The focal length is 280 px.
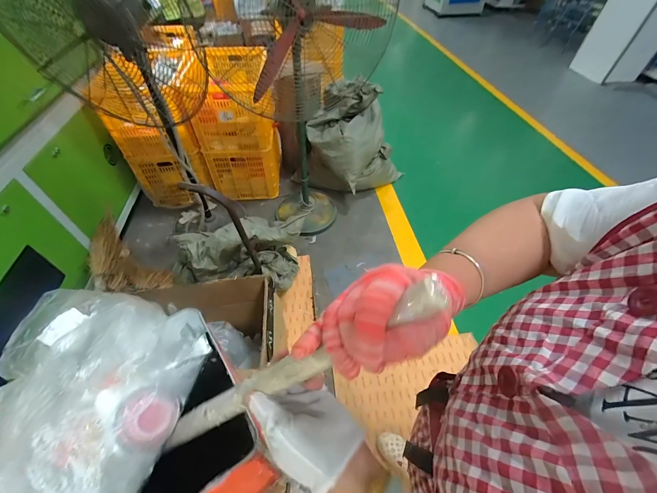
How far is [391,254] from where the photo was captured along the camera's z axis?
1.67m

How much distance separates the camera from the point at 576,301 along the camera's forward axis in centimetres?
24.6

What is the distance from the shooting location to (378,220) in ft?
5.99

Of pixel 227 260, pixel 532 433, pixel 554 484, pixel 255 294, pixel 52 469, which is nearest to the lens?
pixel 554 484

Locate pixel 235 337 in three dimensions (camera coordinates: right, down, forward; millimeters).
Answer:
(-364, 355, 1102)

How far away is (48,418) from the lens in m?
0.26

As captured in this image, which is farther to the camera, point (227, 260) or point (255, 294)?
point (227, 260)

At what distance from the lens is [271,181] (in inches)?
75.61

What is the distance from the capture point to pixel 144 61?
1017 millimetres

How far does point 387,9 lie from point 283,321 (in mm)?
1364

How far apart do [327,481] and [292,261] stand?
4.227ft

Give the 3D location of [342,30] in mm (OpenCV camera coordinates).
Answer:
(56, -839, 1098)

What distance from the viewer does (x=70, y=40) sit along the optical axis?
95.1 centimetres

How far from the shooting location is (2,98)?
1.03m

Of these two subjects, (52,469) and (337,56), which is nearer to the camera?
(52,469)

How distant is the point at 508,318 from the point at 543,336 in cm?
4.0

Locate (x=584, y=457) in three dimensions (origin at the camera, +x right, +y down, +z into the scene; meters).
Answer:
(0.152, 0.125, 0.168)

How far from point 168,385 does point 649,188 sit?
534 millimetres

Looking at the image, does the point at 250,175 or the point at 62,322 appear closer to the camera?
the point at 62,322

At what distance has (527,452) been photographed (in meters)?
0.19

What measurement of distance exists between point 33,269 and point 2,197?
276 mm

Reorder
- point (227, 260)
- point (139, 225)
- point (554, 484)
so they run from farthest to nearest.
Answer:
point (139, 225) → point (227, 260) → point (554, 484)

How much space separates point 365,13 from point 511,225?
3.842ft
